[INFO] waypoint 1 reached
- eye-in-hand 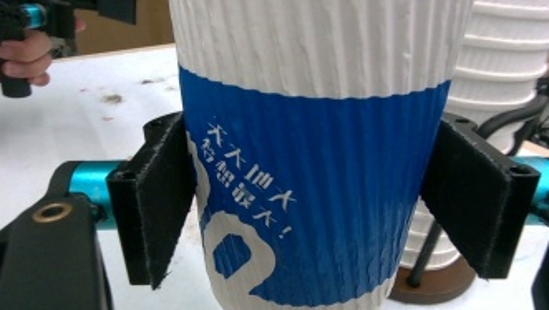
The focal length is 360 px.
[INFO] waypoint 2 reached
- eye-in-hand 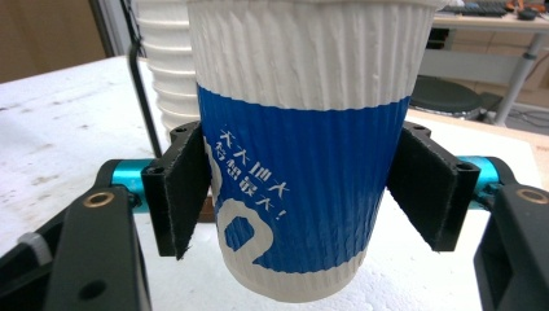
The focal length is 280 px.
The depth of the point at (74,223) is 2.3 in.
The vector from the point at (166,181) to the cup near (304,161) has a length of 1.4 in.
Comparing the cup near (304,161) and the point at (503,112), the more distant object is the point at (503,112).
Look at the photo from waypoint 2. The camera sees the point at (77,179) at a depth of 10.7 in.
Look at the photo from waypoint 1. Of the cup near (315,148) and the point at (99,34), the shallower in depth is the cup near (315,148).
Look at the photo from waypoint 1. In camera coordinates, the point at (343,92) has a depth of 2.6 in.
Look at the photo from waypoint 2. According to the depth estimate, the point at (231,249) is 3.8 in from the camera.
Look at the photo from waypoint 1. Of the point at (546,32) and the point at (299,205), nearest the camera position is the point at (299,205).
